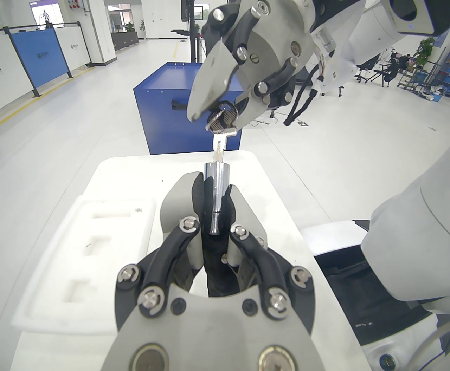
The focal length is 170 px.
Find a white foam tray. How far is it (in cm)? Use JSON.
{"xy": [100, 236], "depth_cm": 37.2}
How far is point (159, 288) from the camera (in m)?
0.06
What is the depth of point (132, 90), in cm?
311.2
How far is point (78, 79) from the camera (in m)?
3.66
